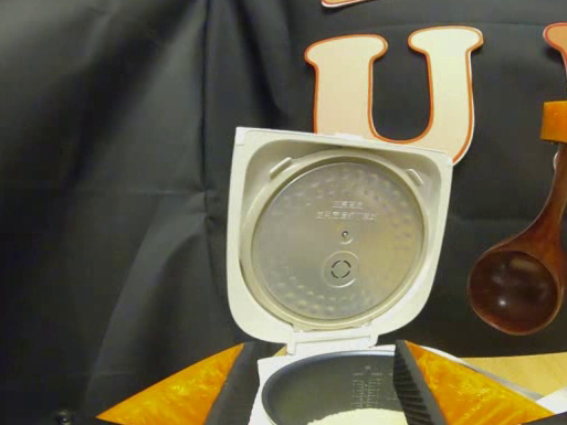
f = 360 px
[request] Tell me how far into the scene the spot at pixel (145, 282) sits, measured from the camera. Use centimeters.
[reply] 61.3 centimeters
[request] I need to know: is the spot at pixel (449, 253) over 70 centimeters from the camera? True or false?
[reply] False
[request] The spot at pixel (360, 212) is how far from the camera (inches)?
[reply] 13.7 inches
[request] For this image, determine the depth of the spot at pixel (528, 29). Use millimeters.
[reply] 413 millimeters
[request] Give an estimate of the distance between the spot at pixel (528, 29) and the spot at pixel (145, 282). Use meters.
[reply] 0.855 meters
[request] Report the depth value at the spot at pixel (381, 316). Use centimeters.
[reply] 38.3 centimeters
